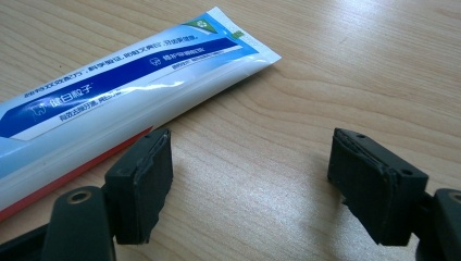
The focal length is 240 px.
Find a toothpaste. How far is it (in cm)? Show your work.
Pixel: (124, 91)
Endpoints: (95, 61), (138, 134)
Span in the image = sqrt((138 - 95)^2 + (134 - 61)^2) = 85 px
Physical span: about 3.7 cm
Depth = focal length * physical span / span in the image = 240 * 3.7 / 85 = 10.4 cm
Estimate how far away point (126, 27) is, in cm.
15.7
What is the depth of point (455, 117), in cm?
12.0
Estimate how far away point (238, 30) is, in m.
0.142
